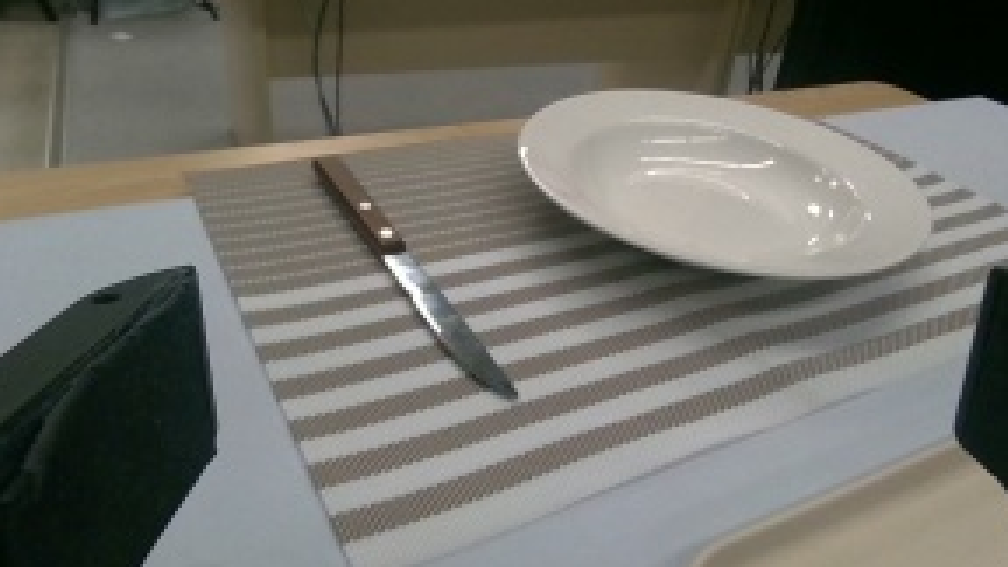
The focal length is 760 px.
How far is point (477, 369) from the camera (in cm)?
29.8
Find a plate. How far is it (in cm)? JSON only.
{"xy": [722, 180], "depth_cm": 45.2}
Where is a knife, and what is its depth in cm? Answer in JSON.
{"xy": [411, 274], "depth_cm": 34.7}
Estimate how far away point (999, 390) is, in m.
0.09
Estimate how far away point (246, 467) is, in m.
0.25
